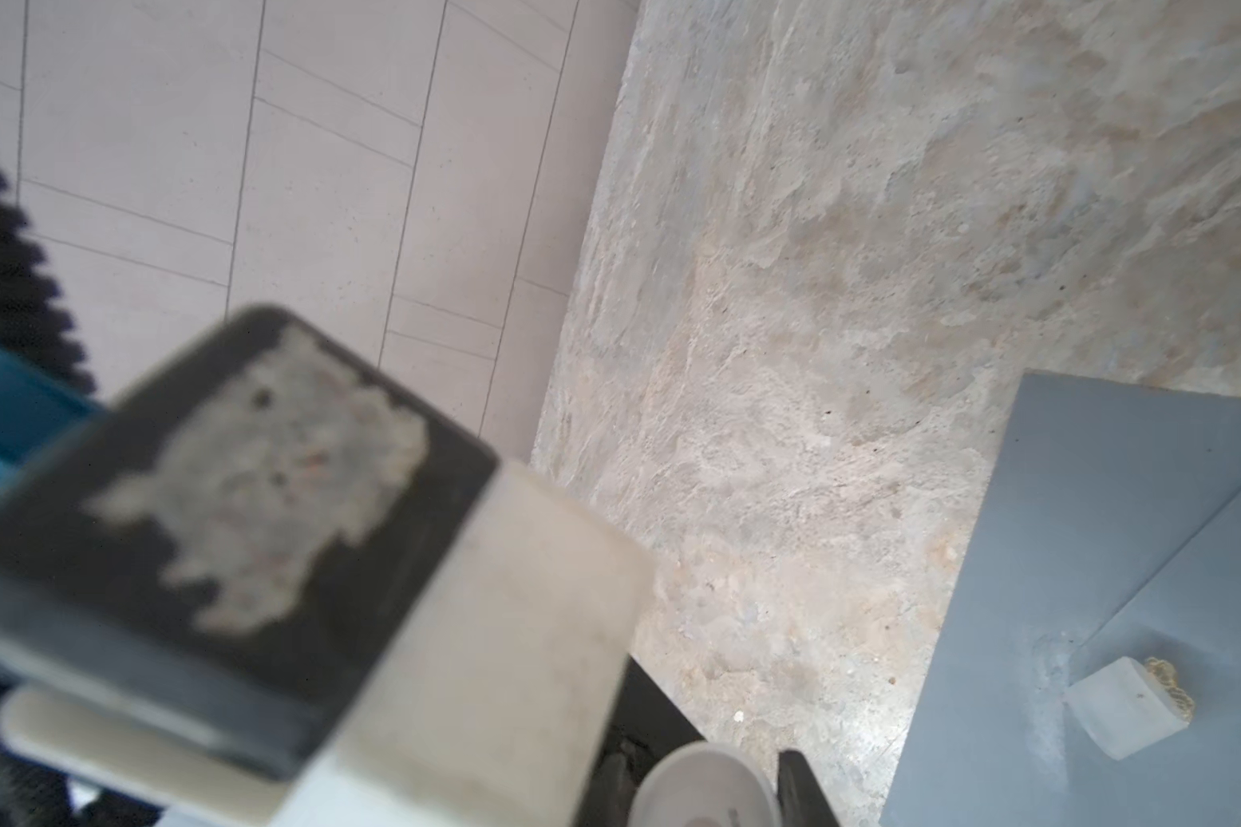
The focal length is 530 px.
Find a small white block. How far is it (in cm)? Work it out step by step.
Position in the image: (1125, 710)
Endpoints: (1089, 734), (1160, 684)
Span in the image = sqrt((1160 - 1089)**2 + (734 - 684)**2) = 87 px
True span ~ 3.0 cm
Depth = focal length * true span / span in the image = 530 * 3.0 / 87 = 18.3 cm
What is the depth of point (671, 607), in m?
0.422
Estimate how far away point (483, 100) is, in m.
0.570
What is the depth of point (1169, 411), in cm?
20.7
